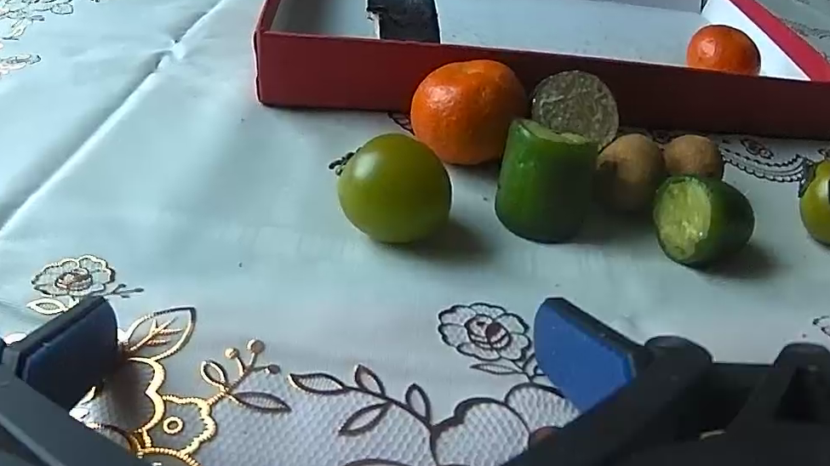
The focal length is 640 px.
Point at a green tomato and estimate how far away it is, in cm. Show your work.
Pixel: (395, 188)
Edges: (359, 148), (432, 235)
Apparent span = sqrt((432 - 359)^2 + (235 - 148)^2) = 114 px
Physical span: about 3.6 cm
Depth = focal length * physical span / apparent span = 640 * 3.6 / 114 = 20.2 cm
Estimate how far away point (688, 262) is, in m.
0.19
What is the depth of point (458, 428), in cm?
12.9
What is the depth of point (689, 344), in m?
0.09
